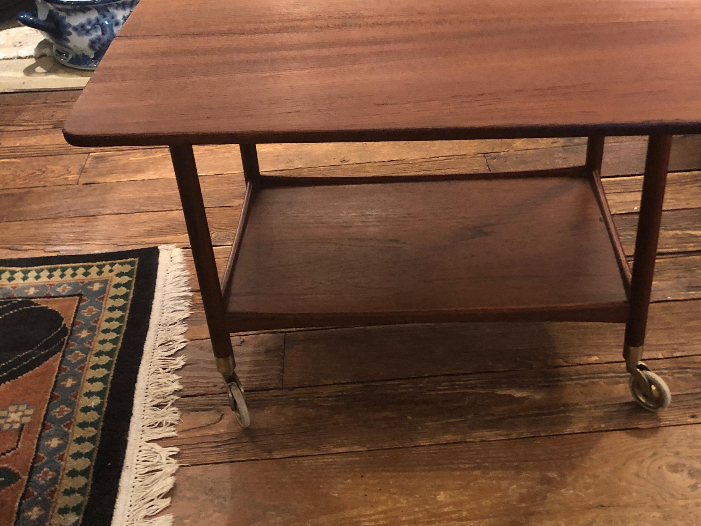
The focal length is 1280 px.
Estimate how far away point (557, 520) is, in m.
1.70
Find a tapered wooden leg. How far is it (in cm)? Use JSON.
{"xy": [643, 275], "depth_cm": 174.0}
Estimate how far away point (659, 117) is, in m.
1.50
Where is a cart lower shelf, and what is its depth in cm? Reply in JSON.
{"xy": [426, 251], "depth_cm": 189.3}
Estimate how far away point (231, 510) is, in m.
1.73
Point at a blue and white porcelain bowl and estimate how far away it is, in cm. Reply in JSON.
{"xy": [81, 21], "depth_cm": 255.5}
